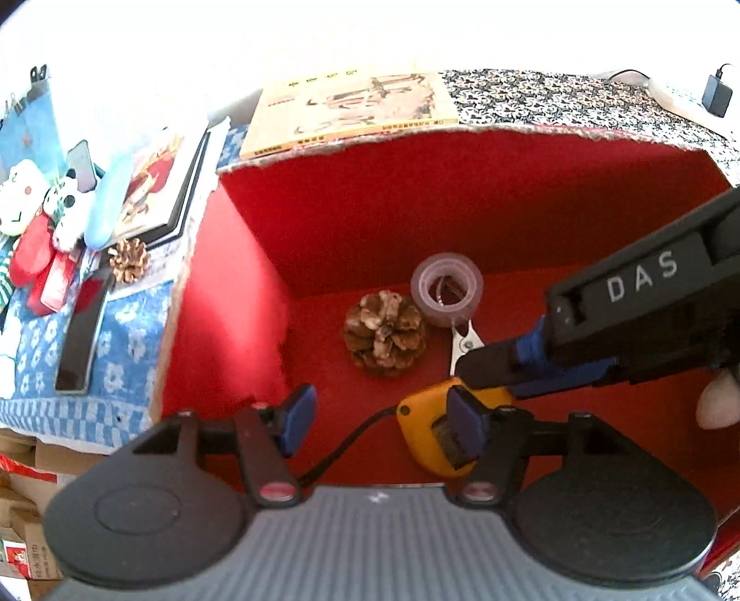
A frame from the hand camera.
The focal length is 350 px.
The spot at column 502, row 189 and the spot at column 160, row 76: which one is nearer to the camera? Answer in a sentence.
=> Between the spot at column 502, row 189 and the spot at column 160, row 76, the one closer to the camera is the spot at column 502, row 189.
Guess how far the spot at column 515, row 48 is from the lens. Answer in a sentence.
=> The camera depth at the spot at column 515, row 48 is 0.367 m.
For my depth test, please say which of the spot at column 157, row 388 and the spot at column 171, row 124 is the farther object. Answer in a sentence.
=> Comparing the spot at column 171, row 124 and the spot at column 157, row 388, the more distant object is the spot at column 171, row 124.
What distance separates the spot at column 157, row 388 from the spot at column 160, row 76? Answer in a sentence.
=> The spot at column 157, row 388 and the spot at column 160, row 76 sit about 0.529 m from each other.
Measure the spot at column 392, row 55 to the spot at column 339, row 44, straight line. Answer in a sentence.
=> The direct distance between the spot at column 392, row 55 and the spot at column 339, row 44 works out to 0.078 m.
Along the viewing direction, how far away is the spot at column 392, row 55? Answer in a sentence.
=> The z-distance from the camera to the spot at column 392, row 55 is 0.394 m.
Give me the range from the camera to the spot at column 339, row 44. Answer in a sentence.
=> The photo places the spot at column 339, row 44 at a depth of 0.373 m.
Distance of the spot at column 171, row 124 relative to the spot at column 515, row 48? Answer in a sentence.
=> Taking depth into account, the spot at column 515, row 48 and the spot at column 171, row 124 are 0.521 m apart.
